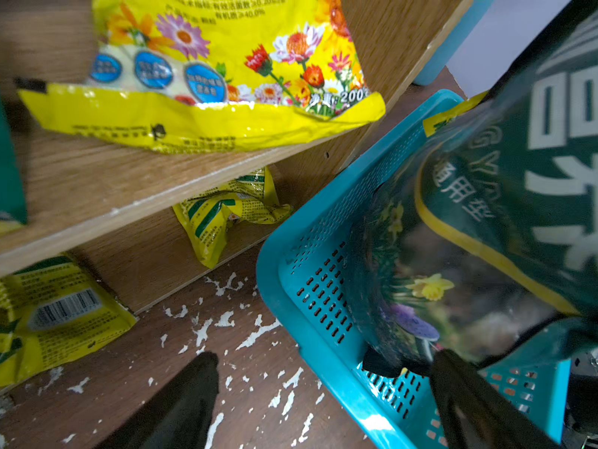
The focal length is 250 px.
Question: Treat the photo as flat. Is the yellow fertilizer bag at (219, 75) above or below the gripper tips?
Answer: above

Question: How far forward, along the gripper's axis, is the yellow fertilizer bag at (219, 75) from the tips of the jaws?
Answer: 3.8cm

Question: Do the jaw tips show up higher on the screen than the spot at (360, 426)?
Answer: yes

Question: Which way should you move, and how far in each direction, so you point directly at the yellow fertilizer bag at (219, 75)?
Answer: 3.6cm left; 9.1cm up

